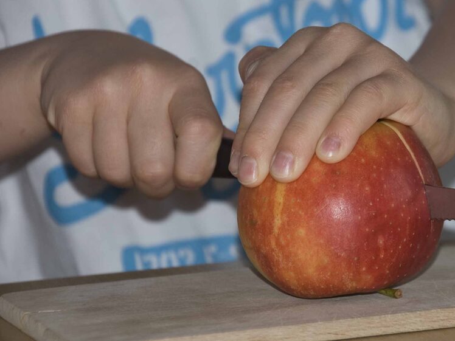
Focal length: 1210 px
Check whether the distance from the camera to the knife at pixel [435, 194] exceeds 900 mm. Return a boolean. False
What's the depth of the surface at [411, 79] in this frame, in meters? 0.470
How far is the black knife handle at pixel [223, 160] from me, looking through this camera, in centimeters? 52.2
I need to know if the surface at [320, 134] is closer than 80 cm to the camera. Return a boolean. True
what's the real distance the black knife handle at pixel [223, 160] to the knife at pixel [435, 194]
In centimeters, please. 10.3
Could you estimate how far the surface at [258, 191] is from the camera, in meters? 0.457
